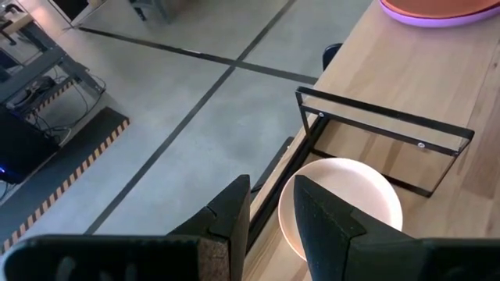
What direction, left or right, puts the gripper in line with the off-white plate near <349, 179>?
right
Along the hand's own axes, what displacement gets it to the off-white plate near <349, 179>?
right: 16.0 cm, down: 15.5 cm and forward: 29.8 cm
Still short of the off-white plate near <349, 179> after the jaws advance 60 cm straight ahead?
no
